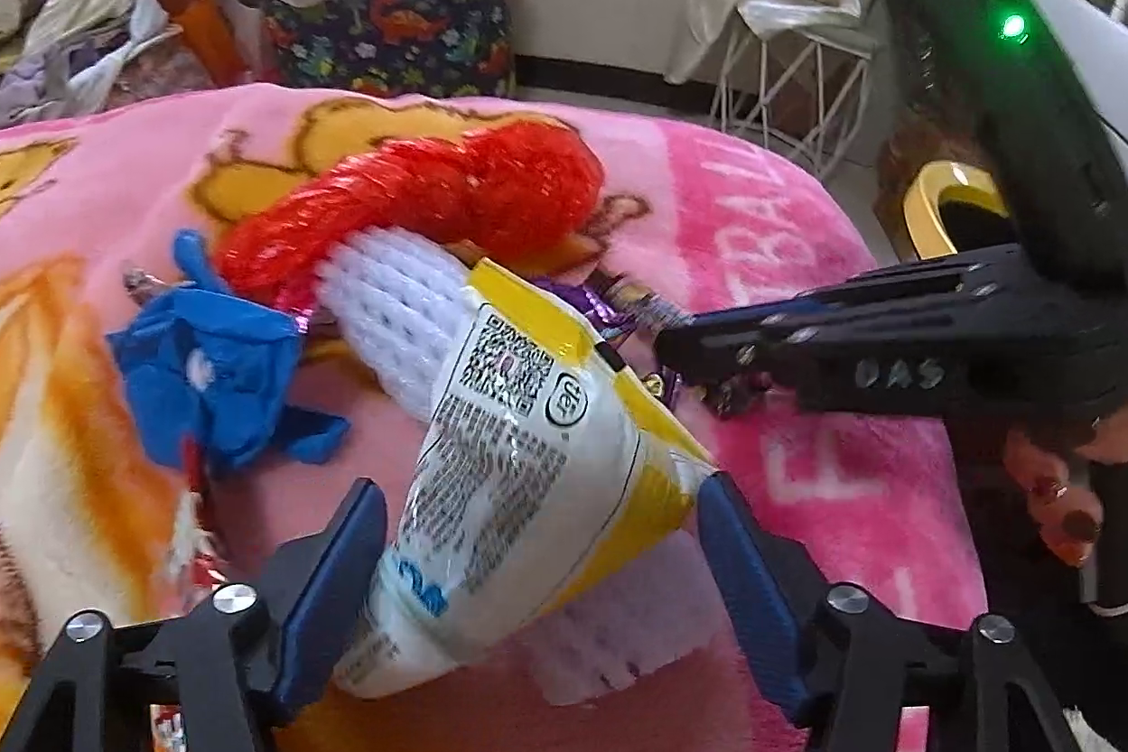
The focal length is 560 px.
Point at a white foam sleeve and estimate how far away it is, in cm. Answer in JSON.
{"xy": [401, 295], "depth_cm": 14.8}
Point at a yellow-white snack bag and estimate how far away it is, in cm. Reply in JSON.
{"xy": [518, 485], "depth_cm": 9.3}
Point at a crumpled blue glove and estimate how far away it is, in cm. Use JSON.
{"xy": [211, 358], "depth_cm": 13.1}
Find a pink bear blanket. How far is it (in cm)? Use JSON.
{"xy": [807, 503], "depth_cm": 15.9}
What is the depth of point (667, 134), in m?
0.296
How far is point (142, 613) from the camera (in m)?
0.108
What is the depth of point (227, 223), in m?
0.204
